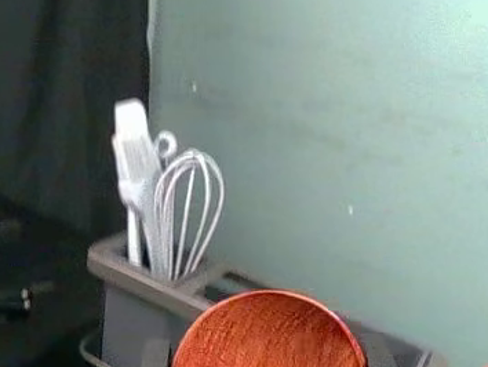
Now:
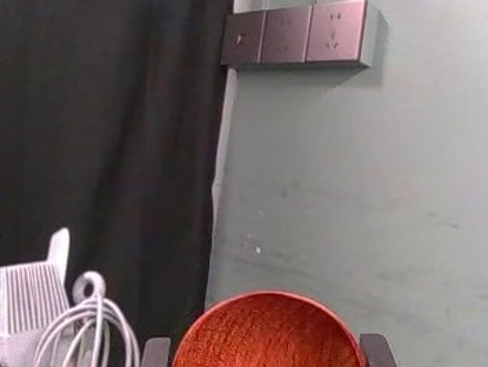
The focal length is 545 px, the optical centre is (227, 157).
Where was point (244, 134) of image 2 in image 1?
out of view
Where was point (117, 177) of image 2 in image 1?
[57, 25]
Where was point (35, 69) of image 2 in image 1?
out of view
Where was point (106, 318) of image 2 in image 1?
[205, 166]
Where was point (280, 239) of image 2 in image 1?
[215, 77]
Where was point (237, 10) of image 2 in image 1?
out of view
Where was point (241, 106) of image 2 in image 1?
out of view
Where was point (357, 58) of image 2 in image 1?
out of view
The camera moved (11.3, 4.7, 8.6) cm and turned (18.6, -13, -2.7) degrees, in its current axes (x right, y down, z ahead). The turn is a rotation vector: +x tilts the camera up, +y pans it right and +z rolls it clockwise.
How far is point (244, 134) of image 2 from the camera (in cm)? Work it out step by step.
Same point in image 1: out of view, so can't triangulate
Depth ≈ 92.1 cm
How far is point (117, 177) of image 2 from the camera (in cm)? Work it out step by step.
Same point in image 1: (57, 25)
Lens distortion: small
Without the rotation = (57, 25) rotated by (-18.6, 13, 2.7) degrees = (191, 202)
Parallax in x = 191 − 117 = 74 px
Pixels from centre = 191 − 227 = -36 px
Depth = (focal length × move right − pixels from centre × move ahead) ÷ parallax = (545 × 11.3 − (-36) × 8.6) ÷ 74 = (6158.5 − (-309.6)) ÷ 74 = 6468.1 ÷ 74 = 87.4 cm
